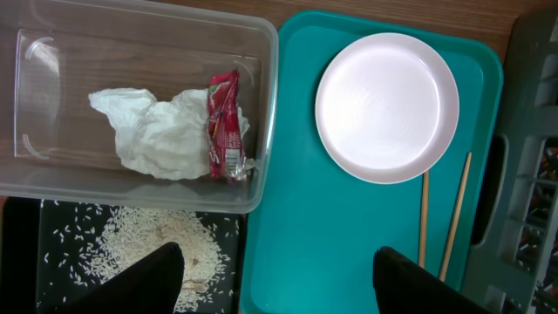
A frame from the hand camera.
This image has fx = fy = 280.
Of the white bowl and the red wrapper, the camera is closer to the red wrapper.
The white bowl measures 18.8 centimeters across.
